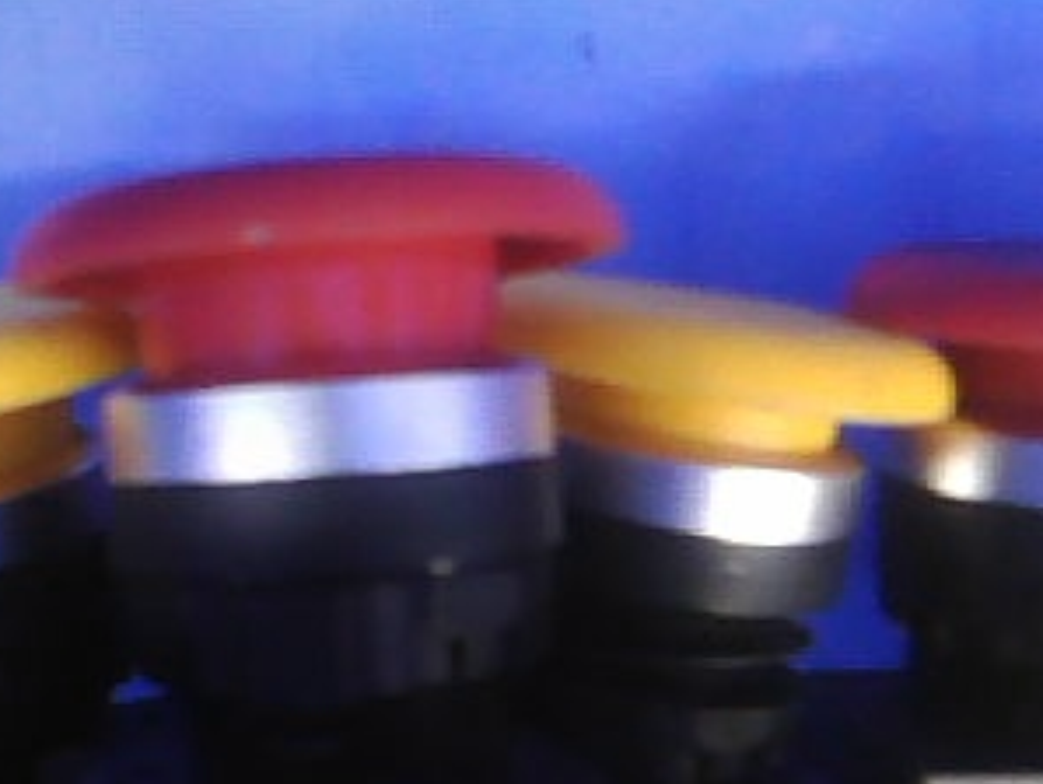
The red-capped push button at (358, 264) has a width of 1 centimeter.
